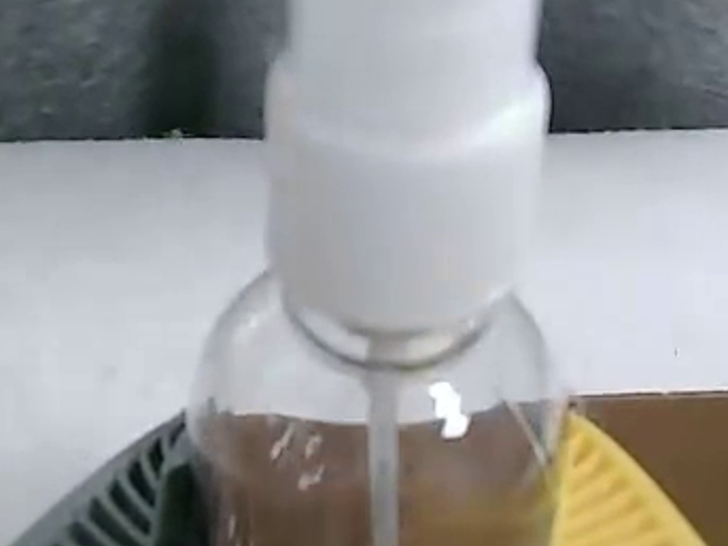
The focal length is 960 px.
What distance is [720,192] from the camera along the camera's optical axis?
31.2 centimetres

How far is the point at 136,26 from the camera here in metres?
0.300

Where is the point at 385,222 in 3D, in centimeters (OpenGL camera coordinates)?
(0.2, 0.5, -9.3)

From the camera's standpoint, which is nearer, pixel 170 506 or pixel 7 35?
pixel 170 506

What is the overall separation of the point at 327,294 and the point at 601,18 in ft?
0.802

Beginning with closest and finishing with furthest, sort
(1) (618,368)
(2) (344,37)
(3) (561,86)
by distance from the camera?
(2) (344,37), (1) (618,368), (3) (561,86)

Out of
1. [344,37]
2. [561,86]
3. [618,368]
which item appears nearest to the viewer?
[344,37]

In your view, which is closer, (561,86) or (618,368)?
(618,368)

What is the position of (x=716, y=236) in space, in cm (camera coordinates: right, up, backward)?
(10.7, 1.1, -29.4)

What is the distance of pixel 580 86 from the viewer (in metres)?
0.329

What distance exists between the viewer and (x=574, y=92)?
0.330 meters

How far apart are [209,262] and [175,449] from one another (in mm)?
146

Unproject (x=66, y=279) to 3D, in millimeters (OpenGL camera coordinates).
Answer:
(-79, -2, -252)

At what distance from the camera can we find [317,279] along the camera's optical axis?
0.098m

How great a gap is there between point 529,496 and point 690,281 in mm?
192

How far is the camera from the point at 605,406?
0.188m

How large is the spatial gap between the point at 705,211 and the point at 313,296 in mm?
235

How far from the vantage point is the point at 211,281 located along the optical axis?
0.844 feet

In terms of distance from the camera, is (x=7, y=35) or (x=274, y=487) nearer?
(x=274, y=487)

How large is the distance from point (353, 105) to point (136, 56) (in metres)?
0.235

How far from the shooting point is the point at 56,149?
0.297m

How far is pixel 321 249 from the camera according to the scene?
0.315 ft
